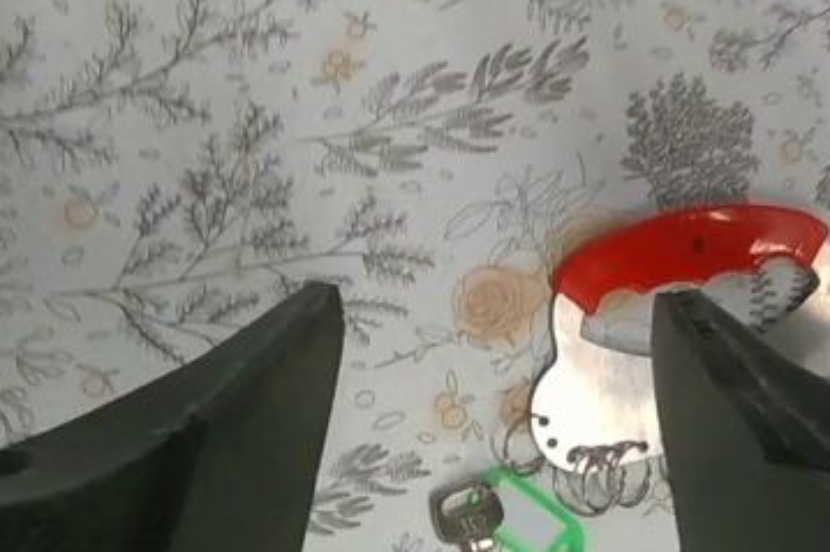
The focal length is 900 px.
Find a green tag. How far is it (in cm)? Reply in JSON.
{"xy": [542, 530], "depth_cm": 32.6}
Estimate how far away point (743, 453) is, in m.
0.096
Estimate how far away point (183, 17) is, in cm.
29.6
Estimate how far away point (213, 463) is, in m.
0.085
